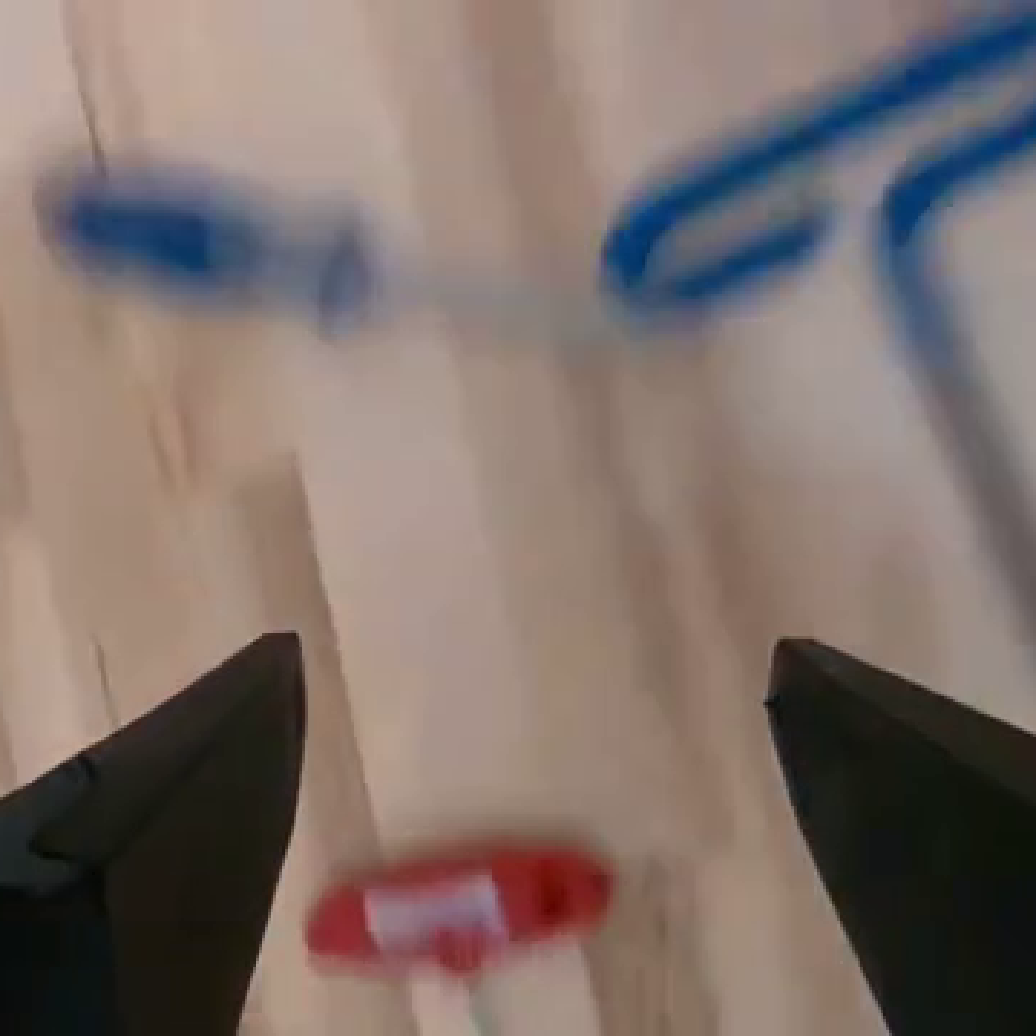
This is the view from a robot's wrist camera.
How far should the jaws open to grab the red handle? Tell me briefly. Width-wise, the red handle comes in at 2.6 cm.
